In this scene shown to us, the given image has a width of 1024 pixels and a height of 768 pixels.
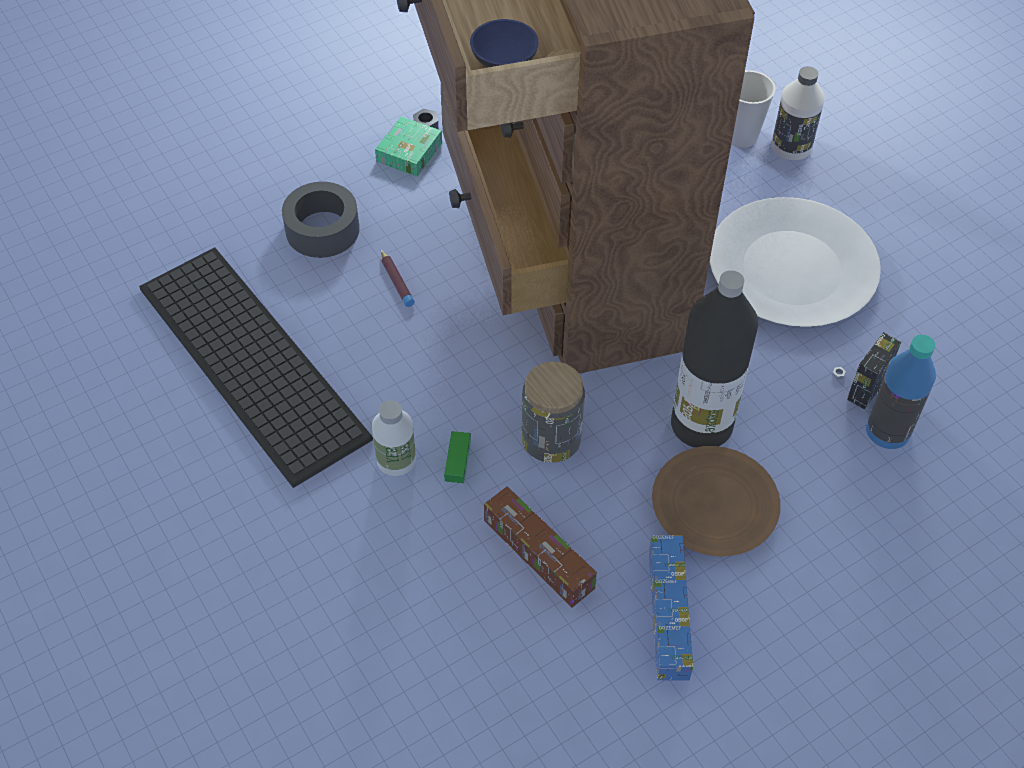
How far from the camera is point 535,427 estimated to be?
182.2cm

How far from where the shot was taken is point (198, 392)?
1.952 metres

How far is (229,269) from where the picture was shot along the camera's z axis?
6.784ft

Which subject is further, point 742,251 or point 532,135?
point 742,251

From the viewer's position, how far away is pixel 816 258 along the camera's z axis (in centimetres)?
209.9

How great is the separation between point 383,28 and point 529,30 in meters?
0.845

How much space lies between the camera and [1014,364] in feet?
6.522

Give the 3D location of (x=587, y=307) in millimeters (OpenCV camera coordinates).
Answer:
(102, -103, 1854)

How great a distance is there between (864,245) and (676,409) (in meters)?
0.455

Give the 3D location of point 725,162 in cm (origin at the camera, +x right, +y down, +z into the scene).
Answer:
(26.3, -27.3, 169.0)

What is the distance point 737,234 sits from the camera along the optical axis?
211.7 centimetres

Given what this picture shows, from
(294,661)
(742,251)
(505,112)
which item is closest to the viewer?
(505,112)

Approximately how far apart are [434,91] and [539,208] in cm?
45.2

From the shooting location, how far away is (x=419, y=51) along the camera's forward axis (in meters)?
2.378

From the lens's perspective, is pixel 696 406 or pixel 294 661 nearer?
pixel 294 661

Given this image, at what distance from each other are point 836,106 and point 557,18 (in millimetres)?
789

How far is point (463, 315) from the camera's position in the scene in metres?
2.036
